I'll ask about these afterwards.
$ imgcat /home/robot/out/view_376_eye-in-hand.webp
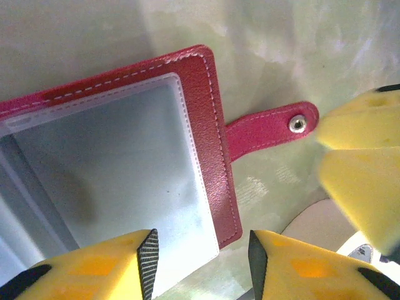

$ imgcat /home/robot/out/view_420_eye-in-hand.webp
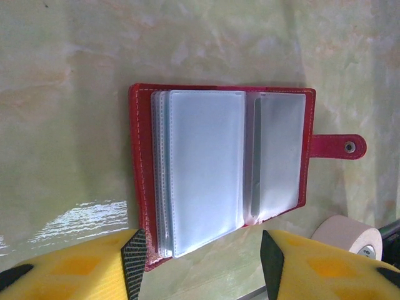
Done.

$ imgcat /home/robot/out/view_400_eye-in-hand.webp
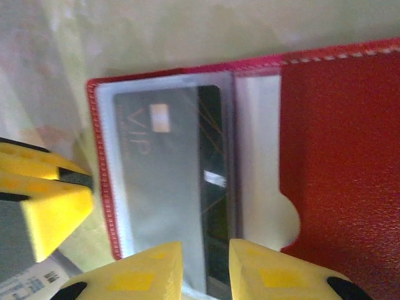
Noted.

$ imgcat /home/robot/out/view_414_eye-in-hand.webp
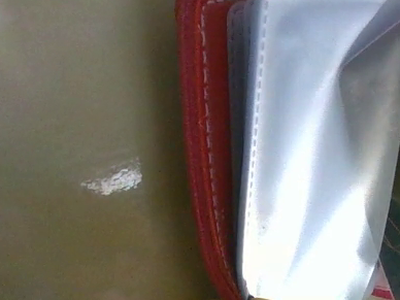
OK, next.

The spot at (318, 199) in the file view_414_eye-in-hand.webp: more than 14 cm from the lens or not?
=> No
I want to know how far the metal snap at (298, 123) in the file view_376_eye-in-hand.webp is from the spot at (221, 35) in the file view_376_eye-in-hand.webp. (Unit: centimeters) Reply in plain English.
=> About 6.1 cm, straight-line.
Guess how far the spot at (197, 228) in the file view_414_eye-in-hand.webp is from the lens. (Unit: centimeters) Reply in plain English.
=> 7.7 cm or so.
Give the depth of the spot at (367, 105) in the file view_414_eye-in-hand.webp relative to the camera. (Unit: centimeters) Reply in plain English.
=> 9.0 cm, roughly.
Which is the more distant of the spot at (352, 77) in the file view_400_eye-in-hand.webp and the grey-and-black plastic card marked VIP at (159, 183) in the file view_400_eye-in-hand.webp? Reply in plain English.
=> Looks like the grey-and-black plastic card marked VIP at (159, 183) in the file view_400_eye-in-hand.webp.
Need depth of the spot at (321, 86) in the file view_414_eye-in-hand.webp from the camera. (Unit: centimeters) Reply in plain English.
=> I'd estimate 7.8 cm.
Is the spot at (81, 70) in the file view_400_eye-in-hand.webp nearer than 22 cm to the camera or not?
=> Yes
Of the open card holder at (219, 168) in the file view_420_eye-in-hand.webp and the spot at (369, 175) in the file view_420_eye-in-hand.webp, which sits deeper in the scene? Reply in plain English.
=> The farther one is the spot at (369, 175) in the file view_420_eye-in-hand.webp.
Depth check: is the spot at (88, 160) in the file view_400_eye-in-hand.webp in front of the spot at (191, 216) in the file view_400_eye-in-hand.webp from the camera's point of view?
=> No
